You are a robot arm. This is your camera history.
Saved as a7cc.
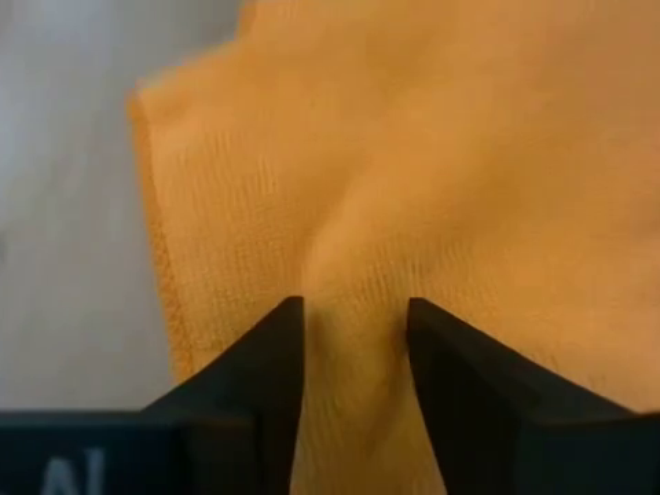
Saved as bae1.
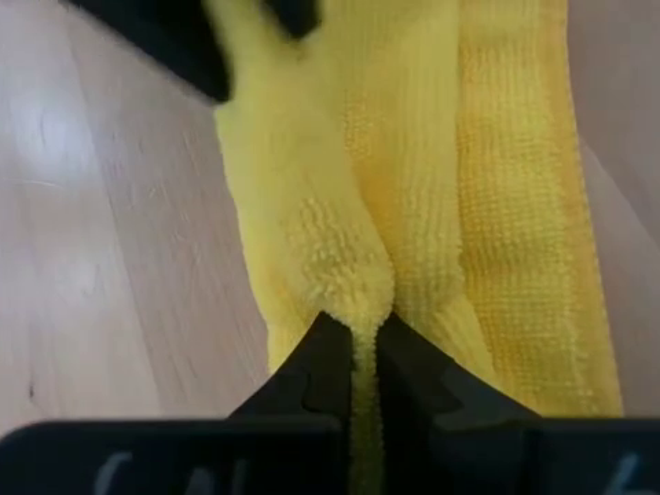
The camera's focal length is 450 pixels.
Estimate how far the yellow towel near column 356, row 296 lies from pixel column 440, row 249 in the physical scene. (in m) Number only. 0.025
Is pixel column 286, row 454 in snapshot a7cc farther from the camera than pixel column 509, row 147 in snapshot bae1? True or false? False.
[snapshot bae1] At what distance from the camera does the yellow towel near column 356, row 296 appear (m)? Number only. 0.092
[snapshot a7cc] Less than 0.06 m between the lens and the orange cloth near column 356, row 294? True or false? False.
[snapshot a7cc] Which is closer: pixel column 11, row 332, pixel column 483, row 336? pixel column 483, row 336
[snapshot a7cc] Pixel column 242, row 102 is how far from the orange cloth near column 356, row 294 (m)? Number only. 0.065
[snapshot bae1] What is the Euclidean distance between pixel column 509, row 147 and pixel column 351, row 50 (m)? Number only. 0.050
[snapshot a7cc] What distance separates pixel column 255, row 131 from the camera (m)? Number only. 0.128
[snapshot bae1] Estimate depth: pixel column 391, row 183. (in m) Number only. 0.111
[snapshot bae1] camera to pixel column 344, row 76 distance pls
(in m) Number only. 0.119
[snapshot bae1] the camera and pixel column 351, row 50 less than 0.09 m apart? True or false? False.
